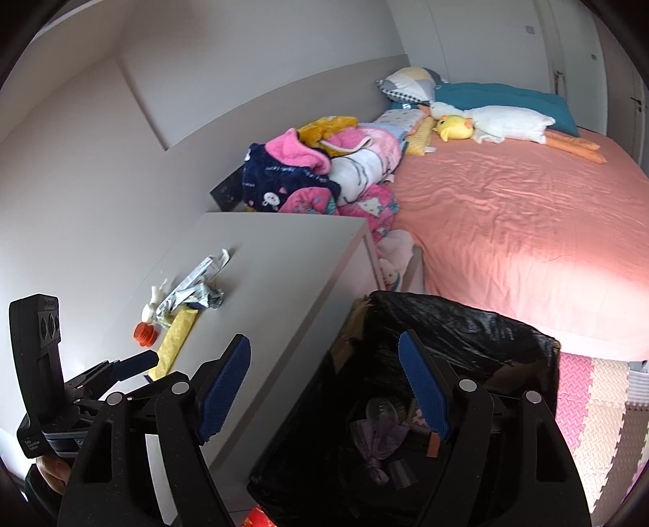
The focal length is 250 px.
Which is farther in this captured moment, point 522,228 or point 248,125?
point 248,125

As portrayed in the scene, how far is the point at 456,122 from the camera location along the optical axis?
3.222 ft

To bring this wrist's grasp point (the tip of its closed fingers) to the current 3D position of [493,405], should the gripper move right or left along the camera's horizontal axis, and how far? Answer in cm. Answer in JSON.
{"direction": "right", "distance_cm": 5.3}

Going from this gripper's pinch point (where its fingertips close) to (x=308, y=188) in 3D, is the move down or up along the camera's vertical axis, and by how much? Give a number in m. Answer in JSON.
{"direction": "up", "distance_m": 0.230}

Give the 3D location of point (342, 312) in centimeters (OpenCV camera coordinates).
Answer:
(2.6, 5.9, 36.2)

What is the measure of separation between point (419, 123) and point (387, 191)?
75.7 cm

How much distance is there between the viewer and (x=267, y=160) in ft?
1.97

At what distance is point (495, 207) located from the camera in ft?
2.20

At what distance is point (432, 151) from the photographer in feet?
3.32

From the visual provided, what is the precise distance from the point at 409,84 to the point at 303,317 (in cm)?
171.8

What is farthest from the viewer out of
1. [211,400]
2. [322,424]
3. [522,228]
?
[522,228]

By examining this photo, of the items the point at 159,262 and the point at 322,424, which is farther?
the point at 159,262

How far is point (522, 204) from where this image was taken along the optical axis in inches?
24.98

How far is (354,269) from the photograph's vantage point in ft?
1.20

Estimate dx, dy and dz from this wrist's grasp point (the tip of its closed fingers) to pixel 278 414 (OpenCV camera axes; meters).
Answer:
(-0.061, 0.146, 0.149)

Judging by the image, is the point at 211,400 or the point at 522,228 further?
the point at 522,228

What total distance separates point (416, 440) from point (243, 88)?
1044 millimetres

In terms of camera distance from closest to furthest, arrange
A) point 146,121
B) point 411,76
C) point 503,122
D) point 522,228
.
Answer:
1. point 146,121
2. point 522,228
3. point 503,122
4. point 411,76

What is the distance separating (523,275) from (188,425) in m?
0.80

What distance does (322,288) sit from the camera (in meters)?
0.31

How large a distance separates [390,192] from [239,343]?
809mm

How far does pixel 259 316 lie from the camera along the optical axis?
1.021 ft

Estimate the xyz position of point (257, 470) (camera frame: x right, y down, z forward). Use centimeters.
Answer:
(-9.0, 26.4, 24.5)

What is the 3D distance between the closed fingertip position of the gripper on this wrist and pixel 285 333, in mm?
164

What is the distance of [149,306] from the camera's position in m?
0.35

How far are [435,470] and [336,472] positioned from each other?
18.6 centimetres

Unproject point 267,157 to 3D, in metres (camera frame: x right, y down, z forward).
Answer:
(-0.152, -0.305, 0.601)
